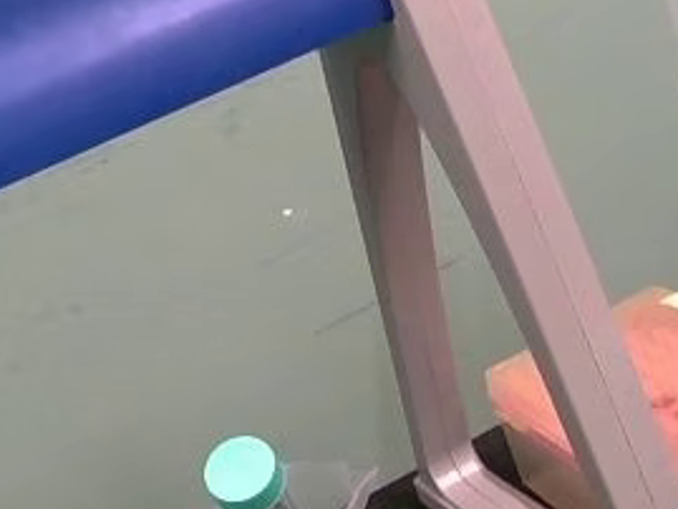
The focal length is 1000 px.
**How far away from the viewer does the spot at pixel (444, 411) sit in centimeters?**
38.0cm

**How far away from the viewer does the spot at pixel (558, 303) sit in centimeters?**
25.4cm

**How far away from the viewer does the spot at pixel (442, 21) sit in centimeters?**
25.9cm

**How far away from the viewer does the spot at pixel (477, 444) sit in centimeters?**
41.4cm

**How far away from the viewer does the spot at pixel (417, 74) sit in centimeters?**
26.5cm

